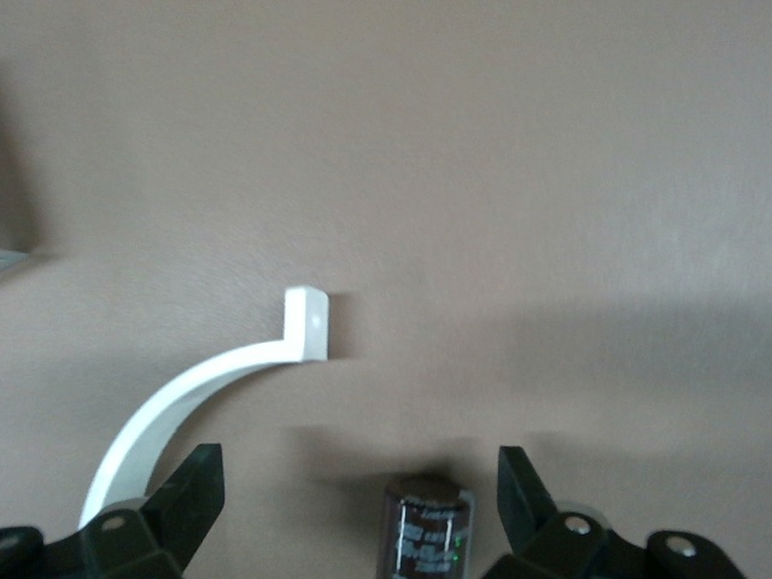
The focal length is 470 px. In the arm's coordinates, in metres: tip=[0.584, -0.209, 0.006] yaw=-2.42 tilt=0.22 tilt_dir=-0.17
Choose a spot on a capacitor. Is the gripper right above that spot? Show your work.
Capacitor: pixel (427, 509)
Spot straight below the gripper: (367, 462)
Gap right in the picture ≈ 0.024 m
Gap up in the picture ≈ -0.008 m
Picture right, in the arm's axes = (cos(yaw), sin(yaw)) = (cos(-2.42), sin(-2.42)) = (-0.751, -0.661)
Picture up, in the arm's axes = (-sin(yaw), cos(yaw)) = (0.661, -0.751)
Move = gap right × picture right + gap up × picture up = 0.024 × (-0.751, -0.661) + (-0.008) × (0.661, -0.751) = (-0.023, -0.010) m
New position = tip + move = (0.584, -0.209) + (-0.023, -0.010) = (0.561, -0.219) m
Distance to move = √((-0.023)² + (-0.010)²) = 0.025 m
Lined up (within 0.02 m)? 0.025 ≥ 0.02, so no
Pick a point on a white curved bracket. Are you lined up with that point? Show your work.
White curved bracket: pixel (122, 477)
Spot straight below the gripper: (367, 462)
Gap right in the picture ≈ -0.088 m
Gap up in the picture ≈ -0.001 m
Picture right, in the arm's axes = (cos(yaw), sin(yaw)) = (cos(-2.42), sin(-2.42)) = (-0.751, -0.661)
Picture up, in the arm's axes = (-sin(yaw), cos(yaw)) = (0.661, -0.751)
Move = gap right × picture right + gap up × picture up = -0.088 × (-0.751, -0.661) + (-0.001) × (0.661, -0.751) = (0.065, 0.059) m
New position = tip + move = (0.584, -0.209) + (0.065, 0.059) = (0.649, -0.150) m
Distance to move = √(0.065² + 0.059²) = 0.088 m
Lined up (within 0.02 m)? 0.088 ≥ 0.02, so no
